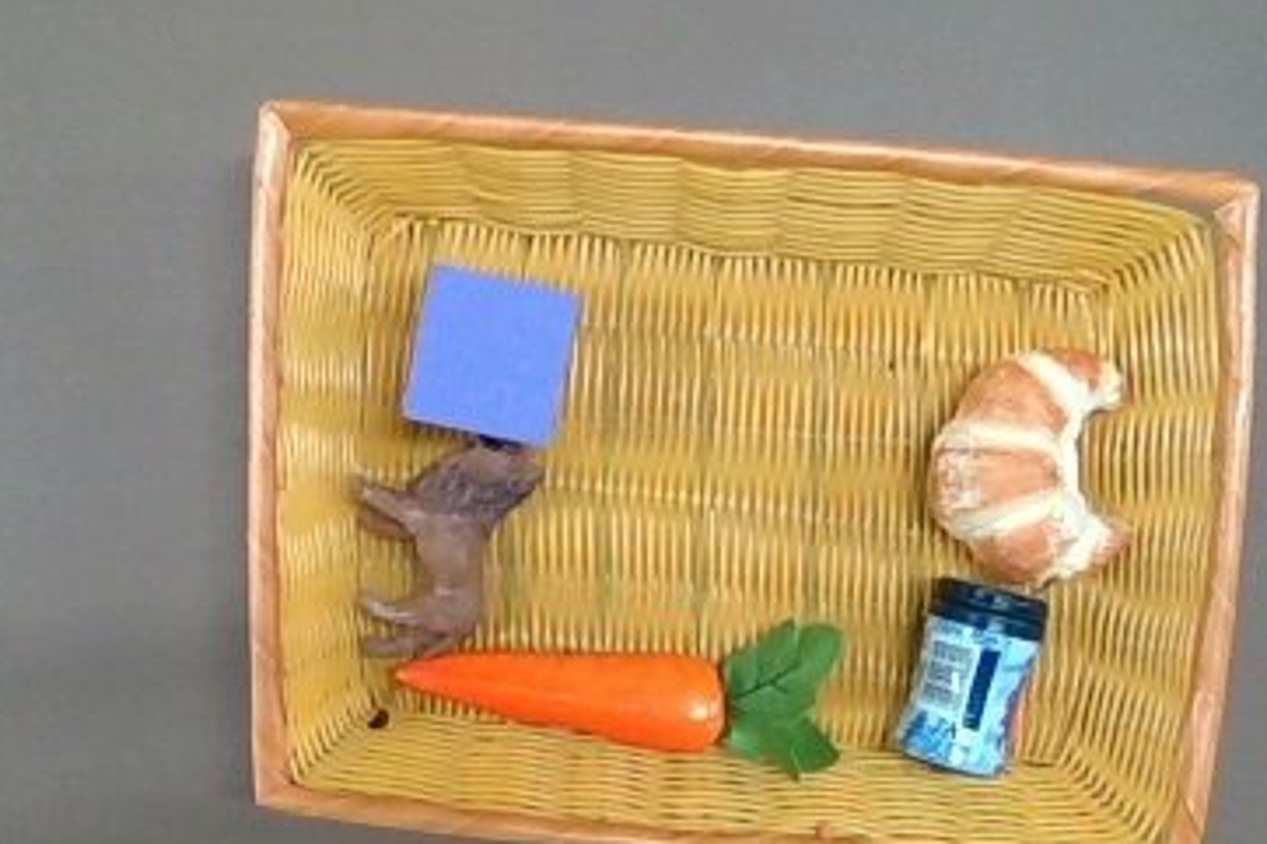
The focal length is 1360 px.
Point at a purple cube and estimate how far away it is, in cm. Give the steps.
Position in the image: (495, 337)
Endpoints: (475, 434), (506, 279)
Apparent size = √((506 - 475)² + (434 - 279)²) = 158 px
True size ≈ 6.1 cm
Depth = focal length × true size / apparent size = 1360 × 6.1 / 158 = 52.5 cm
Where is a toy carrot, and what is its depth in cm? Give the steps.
Position in the image: (635, 698)
Endpoints: (403, 686), (813, 699)
Apparent size = √((813 - 403)² + (699 - 686)²) = 410 px
True size ≈ 17.8 cm
Depth = focal length × true size / apparent size = 1360 × 17.8 / 410 = 59.0 cm
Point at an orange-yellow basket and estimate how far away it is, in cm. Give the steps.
Position in the image: (796, 302)
Endpoints: (249, 460), (1240, 531)
Apparent size = √((1240 - 249)² + (531 - 460)²) = 994 px
True size ≈ 39.8 cm
Depth = focal length × true size / apparent size = 1360 × 39.8 / 994 = 54.5 cm
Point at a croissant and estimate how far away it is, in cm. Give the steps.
Position in the image: (1006, 453)
Endpoints: (1019, 354), (1035, 584)
Apparent size = √((1035 - 1019)² + (584 - 354)²) = 231 px
True size ≈ 9.6 cm
Depth = focal length × true size / apparent size = 1360 × 9.6 / 231 = 56.5 cm
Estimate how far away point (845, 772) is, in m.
0.599
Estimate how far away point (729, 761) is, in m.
0.599
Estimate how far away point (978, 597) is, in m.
0.570
